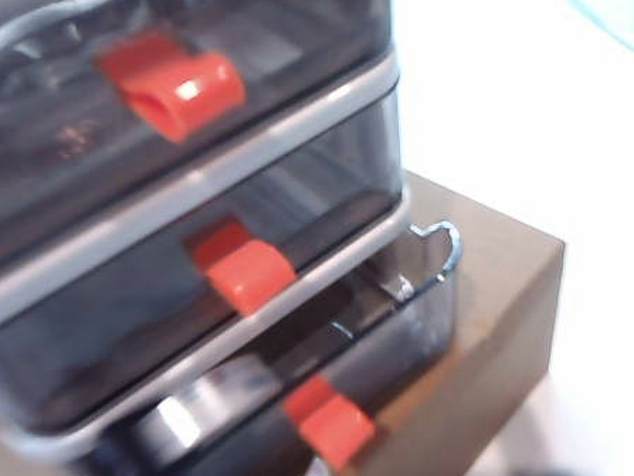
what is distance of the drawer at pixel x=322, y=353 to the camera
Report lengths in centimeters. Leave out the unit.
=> 18.7
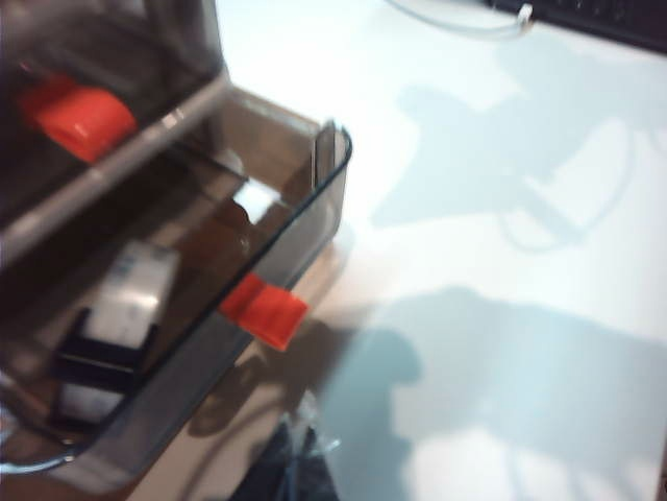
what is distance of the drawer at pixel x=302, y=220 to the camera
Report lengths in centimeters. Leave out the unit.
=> 17.9
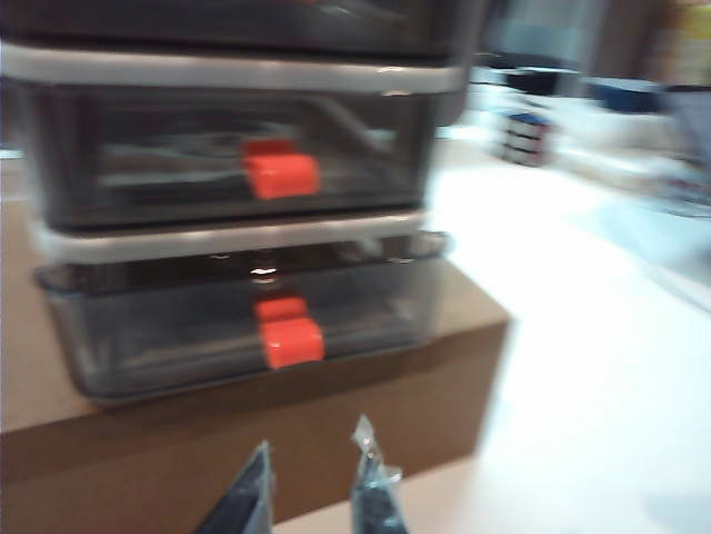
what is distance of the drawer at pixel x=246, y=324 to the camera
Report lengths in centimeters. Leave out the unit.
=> 18.3
